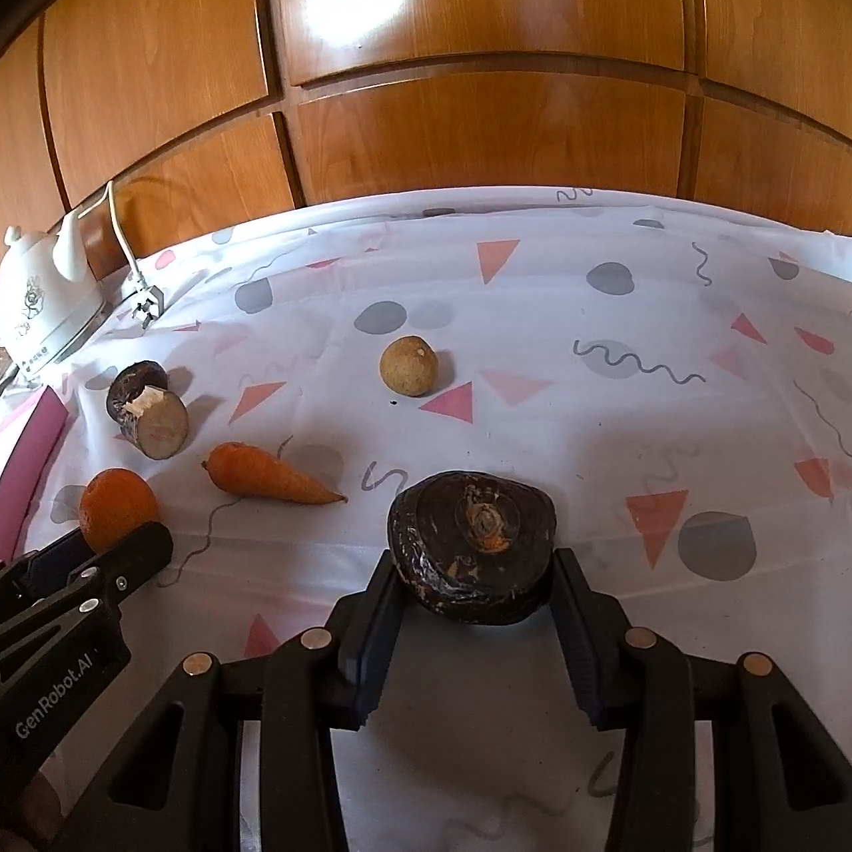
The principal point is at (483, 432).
Q: Give the position of the carrot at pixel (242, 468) in the camera frame (x forward, y right, z down), in centimeters.
A: (13.6, -8.7, 0.6)
Q: Find the small potato in the camera frame (x forward, y right, z down) and report its coordinates in centimeters.
A: (16.6, -2.8, -3.8)
